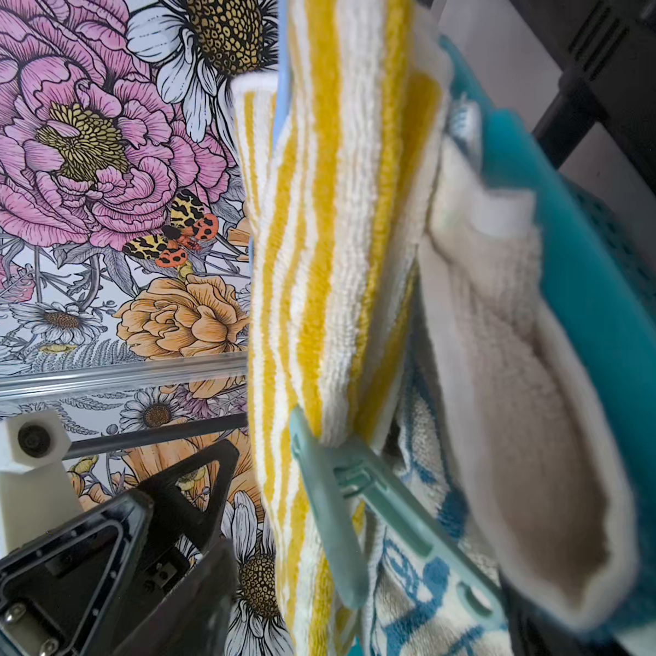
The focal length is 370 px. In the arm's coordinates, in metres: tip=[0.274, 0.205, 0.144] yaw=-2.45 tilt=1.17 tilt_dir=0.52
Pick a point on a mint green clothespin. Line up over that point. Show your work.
Mint green clothespin: at (341, 472)
Where the gripper would land: (369, 552)
Offset right in the image ≈ -0.018 m
Offset up in the image ≈ 0.011 m
Image right, in the arm's axes = (cos(yaw), sin(yaw)) = (cos(-2.45), sin(-2.45)) = (-0.770, -0.638)
Image up, in the arm's axes = (-sin(yaw), cos(yaw)) = (0.638, -0.770)
Move = offset right · image right + offset up · image up = -0.018 · (-0.770, -0.638) + 0.011 · (0.638, -0.770) = (0.021, 0.003) m
New position = tip + move = (0.274, 0.205) + (0.021, 0.003) = (0.295, 0.208) m
Length of the move = √(0.021² + 0.003²) = 0.021 m
Lined up before moving (within 0.02 m)? 0.021 ≥ 0.02, so no
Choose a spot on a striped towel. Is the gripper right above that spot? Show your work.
Striped towel: at (338, 185)
Where the gripper would land: (369, 552)
Offset right in the image ≈ -0.015 m
Offset up in the image ≈ 0.084 m
Image right, in the arm's axes = (cos(yaw), sin(yaw)) = (cos(-2.45), sin(-2.45)) = (-0.770, -0.638)
Image up, in the arm's axes = (-sin(yaw), cos(yaw)) = (0.638, -0.770)
Move = offset right · image right + offset up · image up = -0.015 · (-0.770, -0.638) + 0.084 · (0.638, -0.770) = (0.065, -0.055) m
New position = tip + move = (0.274, 0.205) + (0.065, -0.055) = (0.339, 0.150) m
Length of the move = √(0.065² + (-0.055)²) = 0.085 m
Lined up (within 0.02 m)? 0.085 ≥ 0.02, so no
